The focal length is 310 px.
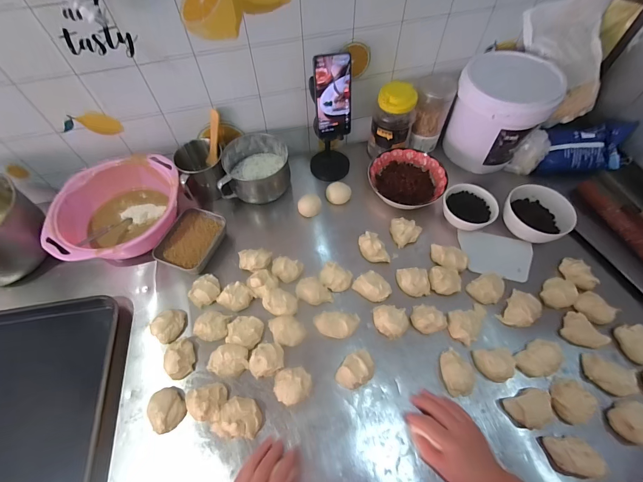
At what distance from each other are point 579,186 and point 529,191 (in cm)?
16.5

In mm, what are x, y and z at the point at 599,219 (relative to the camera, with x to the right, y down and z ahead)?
(652, -49, 733)

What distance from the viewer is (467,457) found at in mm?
432

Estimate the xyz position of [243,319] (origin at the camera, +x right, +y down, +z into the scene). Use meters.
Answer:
(-0.143, 0.143, 0.570)

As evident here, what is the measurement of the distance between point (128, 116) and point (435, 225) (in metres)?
0.71

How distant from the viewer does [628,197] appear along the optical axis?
0.77m

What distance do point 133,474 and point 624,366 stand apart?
2.727 ft

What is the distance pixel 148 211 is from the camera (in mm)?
693

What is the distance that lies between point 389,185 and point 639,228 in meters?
0.54

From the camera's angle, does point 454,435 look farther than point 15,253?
No

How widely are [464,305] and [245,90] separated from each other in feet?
2.05

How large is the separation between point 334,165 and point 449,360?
51.2cm

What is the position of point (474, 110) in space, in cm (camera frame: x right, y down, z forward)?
(33.5, -28.7, 68.7)

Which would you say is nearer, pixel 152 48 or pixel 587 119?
pixel 152 48

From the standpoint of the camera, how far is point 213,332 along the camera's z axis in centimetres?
55.0

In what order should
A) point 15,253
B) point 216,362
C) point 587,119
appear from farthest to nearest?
1. point 587,119
2. point 15,253
3. point 216,362

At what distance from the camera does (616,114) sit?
795 millimetres

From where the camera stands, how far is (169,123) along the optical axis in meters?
0.68

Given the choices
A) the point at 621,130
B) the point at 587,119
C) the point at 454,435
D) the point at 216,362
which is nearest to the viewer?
the point at 454,435

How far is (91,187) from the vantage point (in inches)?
26.70

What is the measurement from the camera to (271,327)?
1.833 ft

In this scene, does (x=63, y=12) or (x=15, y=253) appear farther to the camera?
(x=15, y=253)

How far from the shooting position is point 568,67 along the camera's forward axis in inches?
28.30
